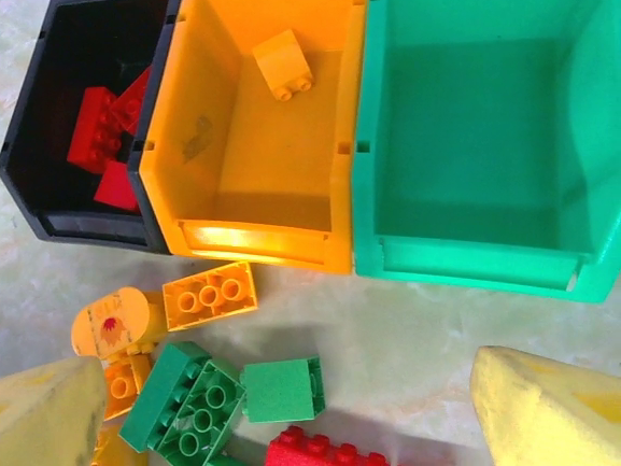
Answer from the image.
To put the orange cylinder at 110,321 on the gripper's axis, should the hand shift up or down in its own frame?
down
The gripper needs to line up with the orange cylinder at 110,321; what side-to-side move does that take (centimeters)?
left 11.5 cm
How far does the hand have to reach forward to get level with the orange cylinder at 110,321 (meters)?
0.153 m
